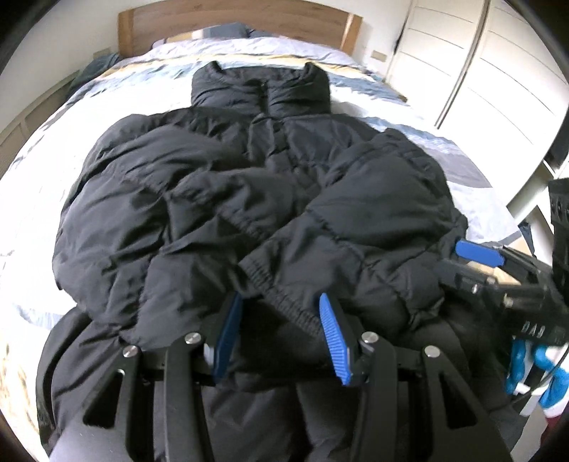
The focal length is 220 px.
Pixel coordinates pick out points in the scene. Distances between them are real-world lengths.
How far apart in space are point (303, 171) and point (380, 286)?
19.2cm

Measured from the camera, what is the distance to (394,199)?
14.9cm

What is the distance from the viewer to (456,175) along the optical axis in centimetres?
42.5

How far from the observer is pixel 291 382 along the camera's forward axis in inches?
4.20

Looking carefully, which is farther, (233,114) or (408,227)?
(233,114)

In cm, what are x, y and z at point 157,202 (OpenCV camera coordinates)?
(-8.1, -2.3, 12.5)

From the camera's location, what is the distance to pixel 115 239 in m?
0.112

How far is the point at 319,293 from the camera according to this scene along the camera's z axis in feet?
0.378

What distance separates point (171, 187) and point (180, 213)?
0.083ft

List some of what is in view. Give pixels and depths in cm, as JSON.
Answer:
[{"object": "black puffer jacket", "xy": [256, 198], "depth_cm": 14.4}]

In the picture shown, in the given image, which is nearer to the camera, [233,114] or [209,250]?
[209,250]

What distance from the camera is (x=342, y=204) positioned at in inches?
5.62

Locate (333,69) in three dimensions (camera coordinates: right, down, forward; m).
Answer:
(0.280, -0.923, 0.917)

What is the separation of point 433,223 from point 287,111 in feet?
0.997

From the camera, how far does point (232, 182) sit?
0.142m

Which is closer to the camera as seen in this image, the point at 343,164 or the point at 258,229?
the point at 258,229

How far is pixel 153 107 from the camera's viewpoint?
0.381 m

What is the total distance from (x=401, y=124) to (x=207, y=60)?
89.7 centimetres
